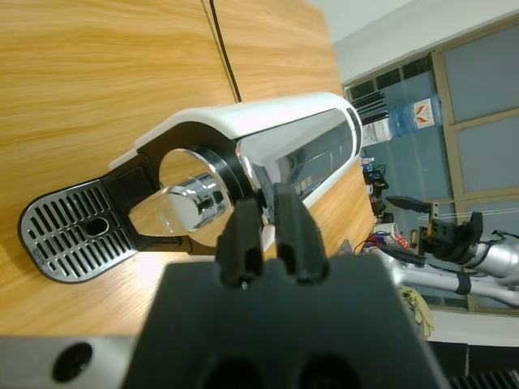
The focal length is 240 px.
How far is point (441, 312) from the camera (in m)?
2.48
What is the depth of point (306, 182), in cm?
15.9
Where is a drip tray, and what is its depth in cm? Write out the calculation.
Pixel: (75, 238)
Opposite edges: (51, 194), (95, 275)
Span in pixels = √((95 - 51)² + (275 - 194)²) = 92 px
Real span ≈ 8.1 cm
Depth = focal length · real span / span in pixels = 240 · 8.1 / 92 = 21.1 cm
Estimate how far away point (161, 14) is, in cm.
33.4
